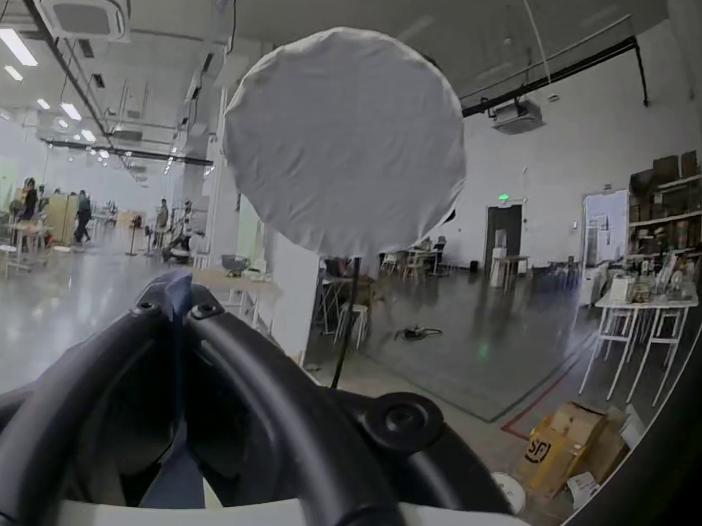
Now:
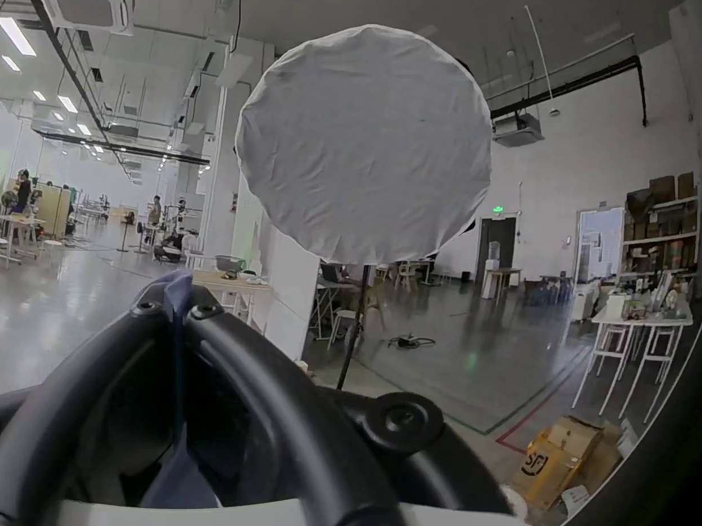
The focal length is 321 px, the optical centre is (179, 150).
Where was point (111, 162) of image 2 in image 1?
[117, 166]
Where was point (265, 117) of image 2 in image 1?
[246, 120]
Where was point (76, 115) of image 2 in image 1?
[80, 121]
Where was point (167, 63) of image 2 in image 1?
[168, 67]
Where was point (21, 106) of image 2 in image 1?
[26, 115]
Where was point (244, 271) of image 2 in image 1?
[248, 269]
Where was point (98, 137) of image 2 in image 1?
[103, 142]
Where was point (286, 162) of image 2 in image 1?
[268, 162]
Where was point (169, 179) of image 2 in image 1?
[175, 182]
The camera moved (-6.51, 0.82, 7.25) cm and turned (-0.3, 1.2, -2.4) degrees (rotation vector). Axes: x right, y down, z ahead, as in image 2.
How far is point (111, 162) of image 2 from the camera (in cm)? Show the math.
Match in image 1: (117, 166)
Lens distortion: small
With the camera's turn undone = (117, 166) rotated by (0.3, -1.2, 2.4) degrees = (109, 162)
Parallax in x = 109 - 111 = -2 px, too small to triangulate
Depth ≈ 781.3 cm
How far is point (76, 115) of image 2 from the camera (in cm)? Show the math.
Match in image 1: (80, 121)
Lens distortion: small
With the camera's turn undone = (80, 121) rotated by (0.3, -1.2, 2.4) degrees = (74, 115)
Parallax in x = 74 - 76 = -2 px, too small to triangulate
Depth ≈ 779.8 cm
